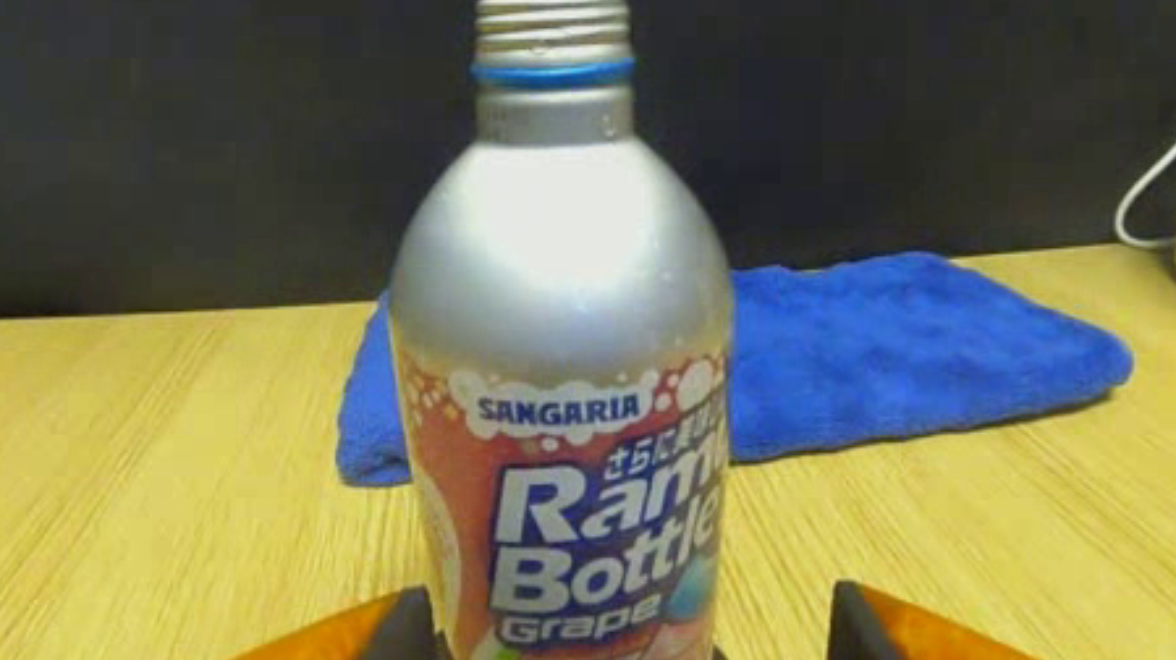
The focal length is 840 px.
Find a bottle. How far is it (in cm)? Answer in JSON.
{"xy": [561, 268], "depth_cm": 11.8}
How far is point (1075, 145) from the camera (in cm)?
48.3
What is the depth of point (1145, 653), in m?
0.177
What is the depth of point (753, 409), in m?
0.294
